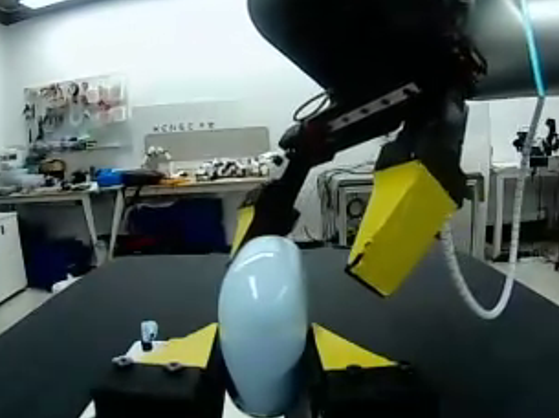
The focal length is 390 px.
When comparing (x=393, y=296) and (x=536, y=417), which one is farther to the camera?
(x=393, y=296)

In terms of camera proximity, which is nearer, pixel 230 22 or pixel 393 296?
pixel 393 296

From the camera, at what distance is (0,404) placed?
0.816ft

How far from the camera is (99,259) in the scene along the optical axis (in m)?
2.629

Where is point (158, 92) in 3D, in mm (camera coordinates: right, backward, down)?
(-1034, -3087, -986)

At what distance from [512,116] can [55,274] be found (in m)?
4.059

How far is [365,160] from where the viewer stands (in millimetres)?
3070

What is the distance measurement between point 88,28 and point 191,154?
1624 millimetres

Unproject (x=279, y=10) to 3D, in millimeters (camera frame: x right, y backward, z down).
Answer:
(0, -173, -98)

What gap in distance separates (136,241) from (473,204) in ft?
7.981

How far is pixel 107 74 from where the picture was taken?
120.29 inches

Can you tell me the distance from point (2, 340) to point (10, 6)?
4.037 metres

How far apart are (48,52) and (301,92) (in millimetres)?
2476

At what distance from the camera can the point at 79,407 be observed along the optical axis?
0.269 meters

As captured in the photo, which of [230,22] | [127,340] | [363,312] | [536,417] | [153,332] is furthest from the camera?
[230,22]

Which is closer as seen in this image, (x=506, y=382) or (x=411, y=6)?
(x=411, y=6)

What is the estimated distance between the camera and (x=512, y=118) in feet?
9.865

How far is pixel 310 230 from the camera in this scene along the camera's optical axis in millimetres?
3248

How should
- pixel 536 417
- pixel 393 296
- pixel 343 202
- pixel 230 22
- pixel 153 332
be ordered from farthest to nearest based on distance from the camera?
pixel 230 22
pixel 343 202
pixel 393 296
pixel 153 332
pixel 536 417

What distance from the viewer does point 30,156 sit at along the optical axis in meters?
3.085

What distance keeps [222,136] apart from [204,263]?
250.8 cm

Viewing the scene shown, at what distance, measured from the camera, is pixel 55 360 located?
341 millimetres

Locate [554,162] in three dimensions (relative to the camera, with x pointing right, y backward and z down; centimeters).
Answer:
(219.7, -250.8, -33.2)
